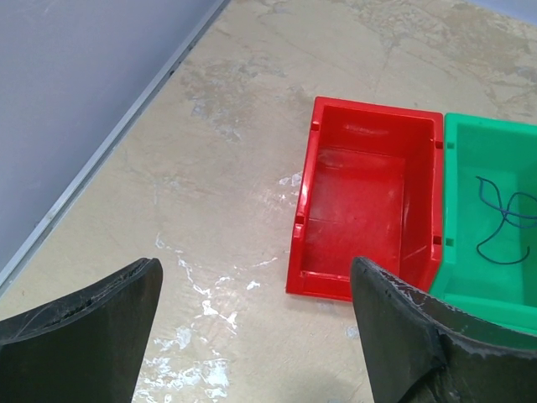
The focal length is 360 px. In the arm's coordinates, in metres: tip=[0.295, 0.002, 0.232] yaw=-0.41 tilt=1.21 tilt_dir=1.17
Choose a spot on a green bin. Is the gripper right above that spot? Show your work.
Green bin: at (530, 295)
Spot straight below the gripper: (266, 313)
Gap right in the picture ≈ 0.249 m
Gap up in the picture ≈ 0.014 m
Picture right, in the arm's axes = (cos(yaw), sin(yaw)) = (cos(-0.41), sin(-0.41)) = (0.917, -0.399)
Picture up, in the arm's axes = (-sin(yaw), cos(yaw)) = (0.399, 0.917)
Move = gap right × picture right + gap up × picture up = 0.249 × (0.917, -0.399) + 0.014 × (0.399, 0.917) = (0.234, -0.087) m
Target = tip + move = (0.295, 0.002) + (0.234, -0.087) = (0.529, -0.085) m
Length of the move = √(0.234² + (-0.087)²) = 0.250 m
Lined up (within 0.02 m)? 0.250 ≥ 0.02, so no
